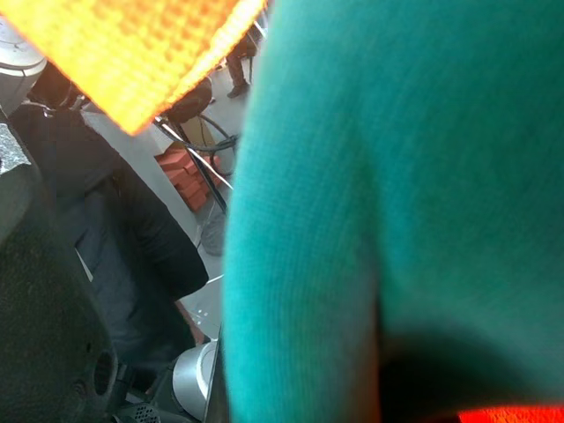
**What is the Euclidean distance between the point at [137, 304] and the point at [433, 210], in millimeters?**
Around 808 millimeters, point to point.

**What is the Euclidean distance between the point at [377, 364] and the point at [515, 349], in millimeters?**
Around 24 millimeters, point to point.

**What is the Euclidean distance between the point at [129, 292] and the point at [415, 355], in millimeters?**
Around 785 millimeters, point to point.

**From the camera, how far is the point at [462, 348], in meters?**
0.063 meters.

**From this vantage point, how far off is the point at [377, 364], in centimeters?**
Roughly 6.5 centimeters from the viewpoint.

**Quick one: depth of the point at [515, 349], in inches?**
Somewhere near 2.4 inches.

